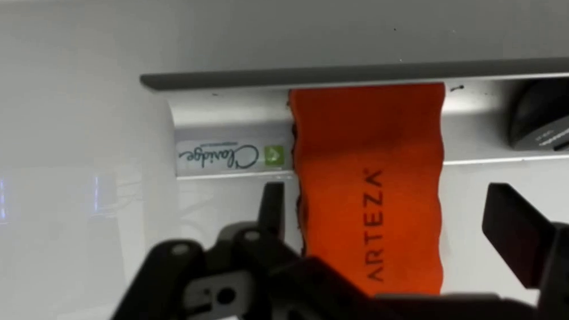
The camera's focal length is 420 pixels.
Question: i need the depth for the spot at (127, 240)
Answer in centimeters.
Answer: 21.8 centimeters

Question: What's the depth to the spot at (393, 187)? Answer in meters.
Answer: 0.153 meters

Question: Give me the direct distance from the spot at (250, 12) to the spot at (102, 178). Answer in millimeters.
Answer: 110 millimeters

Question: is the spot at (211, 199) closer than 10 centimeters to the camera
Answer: no

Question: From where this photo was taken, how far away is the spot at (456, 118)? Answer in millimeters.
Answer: 195 millimeters

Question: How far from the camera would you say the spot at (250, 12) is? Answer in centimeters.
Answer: 20.8 centimeters

